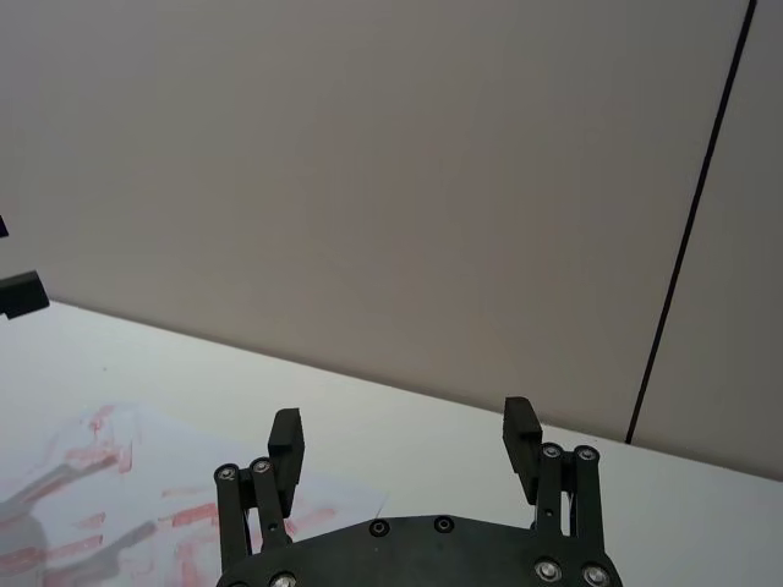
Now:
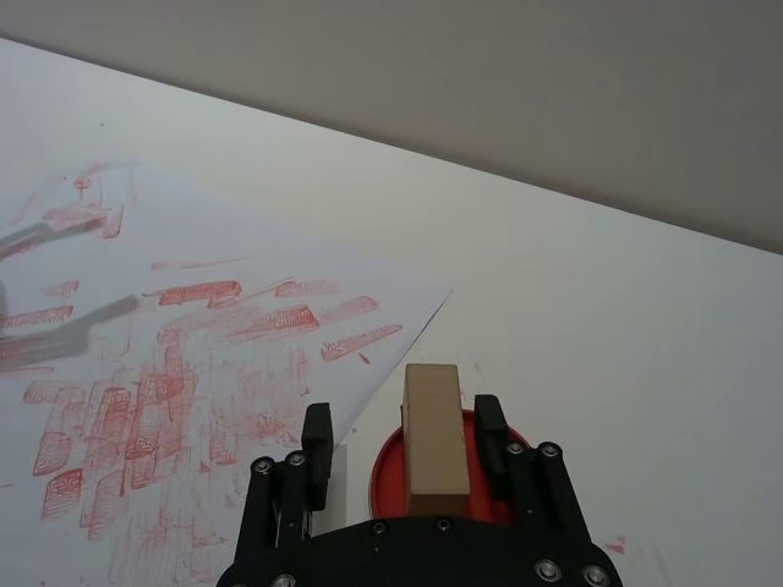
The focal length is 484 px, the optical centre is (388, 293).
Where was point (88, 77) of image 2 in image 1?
[88, 325]
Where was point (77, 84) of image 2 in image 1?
[79, 333]
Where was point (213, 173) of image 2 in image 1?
[201, 407]
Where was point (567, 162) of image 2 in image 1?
[462, 383]
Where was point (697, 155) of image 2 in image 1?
[541, 379]
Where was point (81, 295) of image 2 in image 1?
[108, 525]
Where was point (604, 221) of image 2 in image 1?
[492, 426]
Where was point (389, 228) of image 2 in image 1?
[341, 444]
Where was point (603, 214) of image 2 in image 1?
[491, 420]
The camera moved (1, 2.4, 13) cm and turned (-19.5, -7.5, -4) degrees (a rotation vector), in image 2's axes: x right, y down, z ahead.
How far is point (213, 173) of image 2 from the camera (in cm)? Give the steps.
In image 1: (201, 407)
Lens distortion: small
Without the rotation = (201, 407) rotated by (19.5, 7.5, 4) degrees = (272, 228)
Shift in x = 272 − 213 = 59 px
Pixels from centre = 272 − 388 = -116 px
Depth = (focal length × move right − pixels from centre × move ahead) / shift = (484 × 1 − (-116) × 13) / 59 = (484 − (-1508)) / 59 = 1992 / 59 = 33.8 cm
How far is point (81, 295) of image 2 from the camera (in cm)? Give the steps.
In image 1: (108, 525)
Lens distortion: small
Without the rotation = (108, 525) rotated by (19.5, 7.5, 4) degrees = (199, 322)
Shift in x = 199 − 81 = 118 px
Pixels from centre = 199 − 388 = -189 px
Depth = (focal length × move right − pixels from centre × move ahead) / shift = (484 × 1 − (-189) × 13) / 118 = (484 − (-2457)) / 118 = 2941 / 118 = 24.9 cm
